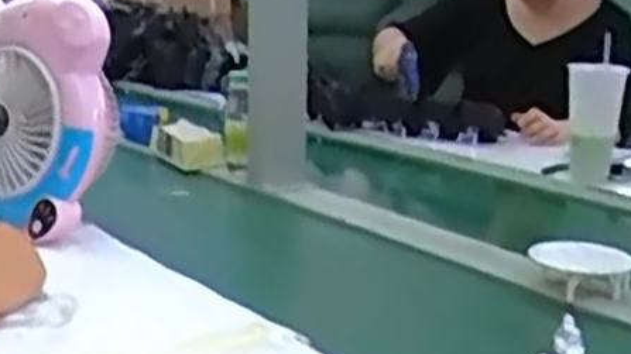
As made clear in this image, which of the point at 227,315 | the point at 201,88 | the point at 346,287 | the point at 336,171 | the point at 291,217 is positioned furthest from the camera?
the point at 201,88

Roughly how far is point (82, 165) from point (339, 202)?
380mm

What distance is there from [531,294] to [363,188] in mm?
885

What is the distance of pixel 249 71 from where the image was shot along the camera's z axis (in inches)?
60.97

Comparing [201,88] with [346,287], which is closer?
[346,287]

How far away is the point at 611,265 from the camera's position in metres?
1.030

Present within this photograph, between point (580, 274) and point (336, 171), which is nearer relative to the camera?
point (580, 274)

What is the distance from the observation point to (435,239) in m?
1.202

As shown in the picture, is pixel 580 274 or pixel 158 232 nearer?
pixel 580 274

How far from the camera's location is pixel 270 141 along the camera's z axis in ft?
5.087

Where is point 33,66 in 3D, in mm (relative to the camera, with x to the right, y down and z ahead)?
(-345, -134, 1208)

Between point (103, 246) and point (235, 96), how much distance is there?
505 millimetres

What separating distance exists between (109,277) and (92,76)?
9.86 inches

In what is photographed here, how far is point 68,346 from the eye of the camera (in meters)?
0.925

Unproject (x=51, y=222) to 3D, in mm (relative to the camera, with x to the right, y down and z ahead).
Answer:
(-315, 54, 1186)

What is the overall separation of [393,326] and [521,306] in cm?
22.5

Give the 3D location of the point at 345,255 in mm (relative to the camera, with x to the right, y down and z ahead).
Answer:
(39, 104, 1339)

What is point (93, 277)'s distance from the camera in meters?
1.083

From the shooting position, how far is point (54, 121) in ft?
3.917

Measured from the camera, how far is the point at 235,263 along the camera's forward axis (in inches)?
60.66

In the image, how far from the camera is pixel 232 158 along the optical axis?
1.627 meters

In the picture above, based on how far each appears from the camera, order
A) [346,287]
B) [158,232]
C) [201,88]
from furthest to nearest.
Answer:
[201,88] > [158,232] > [346,287]

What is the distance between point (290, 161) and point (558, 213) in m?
0.401
